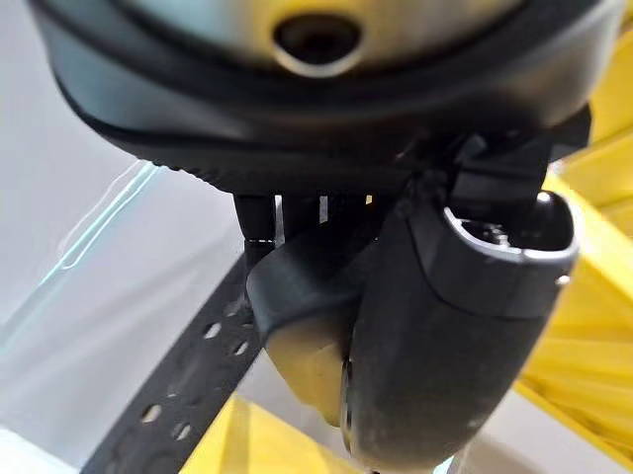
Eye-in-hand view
Give me the direct distance from point (199, 124) to point (459, 419).
A: 18.8 cm B: 9.1 cm C: 13.1 cm
Answer:
B
Point (449, 154) — depth?
A: 9.0 cm B: 6.0 cm
Answer:
B
What is the depth value of point (199, 124)?
A: 5.5 cm B: 3.0 cm
Answer:
A
